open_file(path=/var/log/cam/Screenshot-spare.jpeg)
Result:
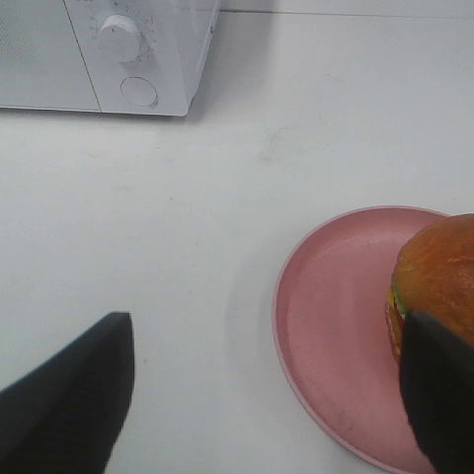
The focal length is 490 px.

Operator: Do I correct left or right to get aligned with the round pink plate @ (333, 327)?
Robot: Right
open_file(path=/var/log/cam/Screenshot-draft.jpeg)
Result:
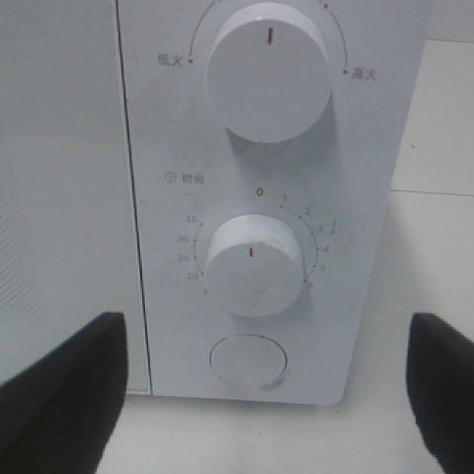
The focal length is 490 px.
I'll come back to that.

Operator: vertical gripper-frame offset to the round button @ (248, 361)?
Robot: Down 2.8 inches
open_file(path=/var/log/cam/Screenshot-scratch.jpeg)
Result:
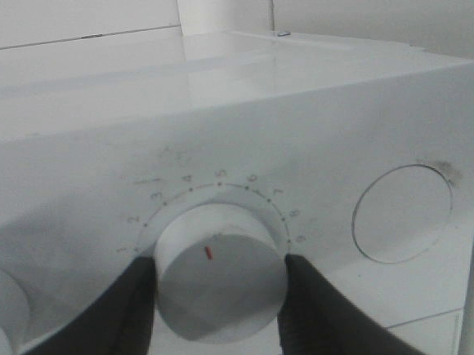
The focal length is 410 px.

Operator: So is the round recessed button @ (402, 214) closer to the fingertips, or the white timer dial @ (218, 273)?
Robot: The white timer dial
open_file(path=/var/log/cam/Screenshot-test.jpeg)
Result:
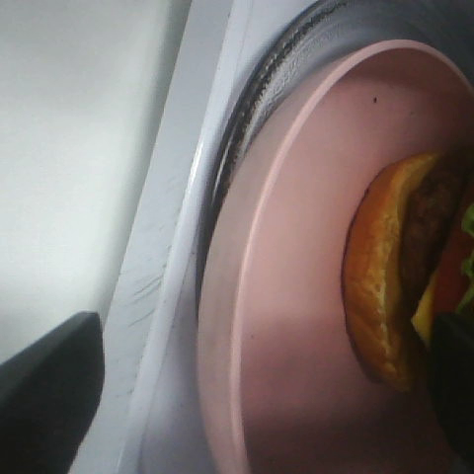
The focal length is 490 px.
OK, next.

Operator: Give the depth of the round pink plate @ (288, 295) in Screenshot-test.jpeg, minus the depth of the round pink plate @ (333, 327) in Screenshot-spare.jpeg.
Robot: -7.0 inches
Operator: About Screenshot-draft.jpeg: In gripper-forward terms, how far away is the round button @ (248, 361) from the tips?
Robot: 3.5 inches
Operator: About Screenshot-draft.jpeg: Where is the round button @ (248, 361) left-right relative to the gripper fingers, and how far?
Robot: Left 0.3 inches
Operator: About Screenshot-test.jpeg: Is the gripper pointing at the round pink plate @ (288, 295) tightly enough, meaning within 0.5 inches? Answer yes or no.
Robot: No
